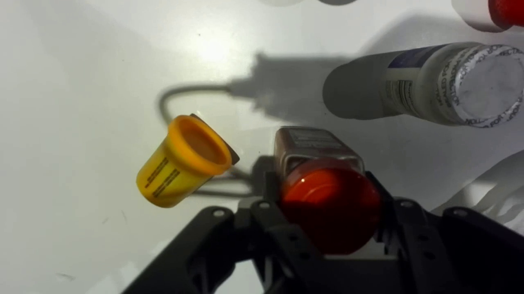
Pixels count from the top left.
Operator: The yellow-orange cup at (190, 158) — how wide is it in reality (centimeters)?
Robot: 4.0 centimeters.
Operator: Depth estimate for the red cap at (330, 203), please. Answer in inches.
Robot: 5.2 inches.
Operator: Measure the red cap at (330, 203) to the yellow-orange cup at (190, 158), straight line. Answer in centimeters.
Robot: 9.6 centimeters.
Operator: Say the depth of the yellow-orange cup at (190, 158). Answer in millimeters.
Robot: 189 millimeters.
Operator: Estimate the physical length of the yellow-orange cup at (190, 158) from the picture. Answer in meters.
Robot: 0.067 meters.
